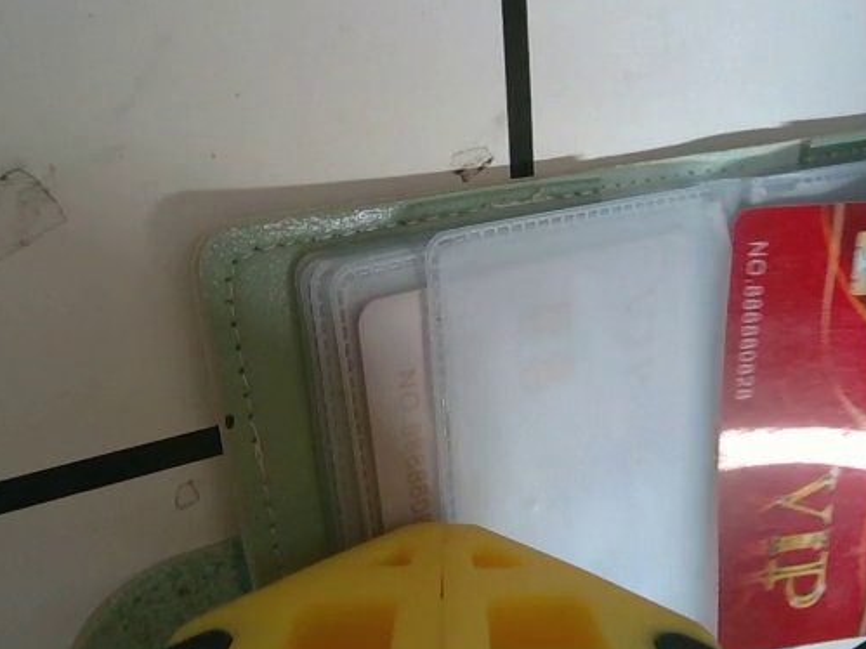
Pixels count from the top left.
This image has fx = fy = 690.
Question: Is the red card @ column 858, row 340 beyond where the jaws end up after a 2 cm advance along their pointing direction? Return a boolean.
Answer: true

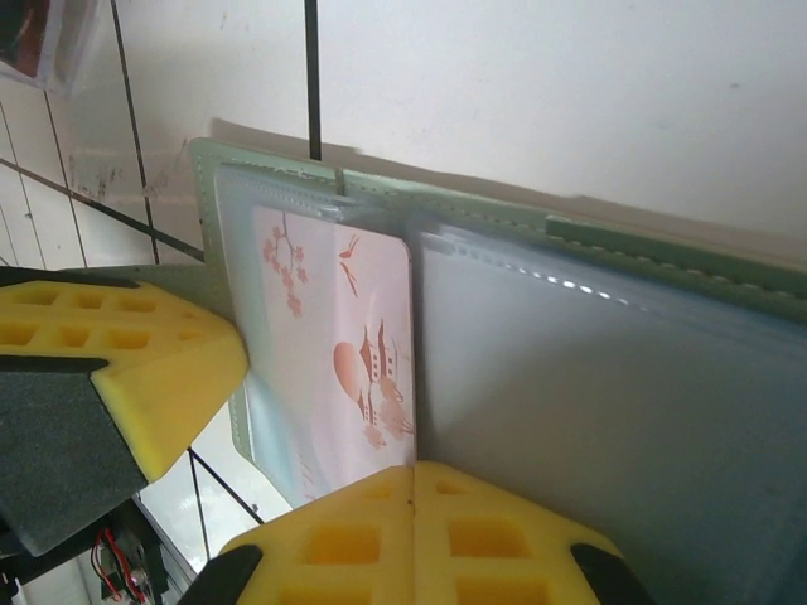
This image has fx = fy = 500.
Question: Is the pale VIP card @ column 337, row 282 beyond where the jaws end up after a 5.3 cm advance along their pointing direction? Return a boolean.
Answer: false

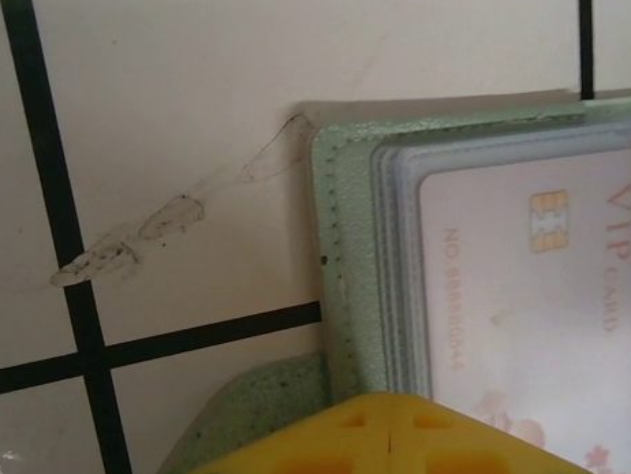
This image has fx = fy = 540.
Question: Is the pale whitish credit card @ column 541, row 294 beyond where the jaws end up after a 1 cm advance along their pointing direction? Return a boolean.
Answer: true

